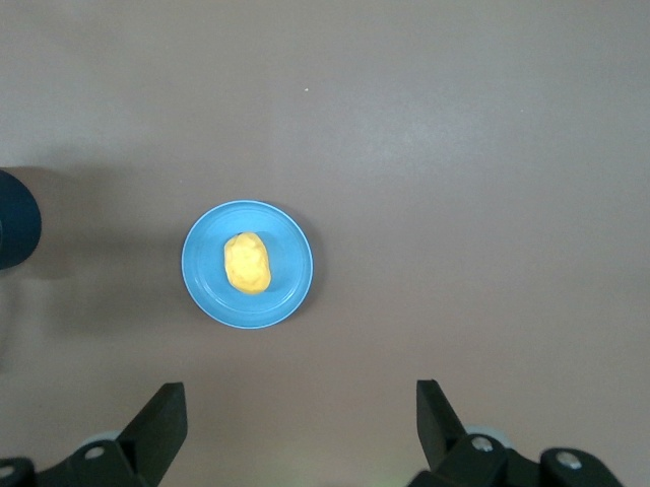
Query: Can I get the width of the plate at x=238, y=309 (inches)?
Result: 7.7 inches
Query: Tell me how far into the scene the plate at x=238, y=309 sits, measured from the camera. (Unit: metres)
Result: 0.612 metres
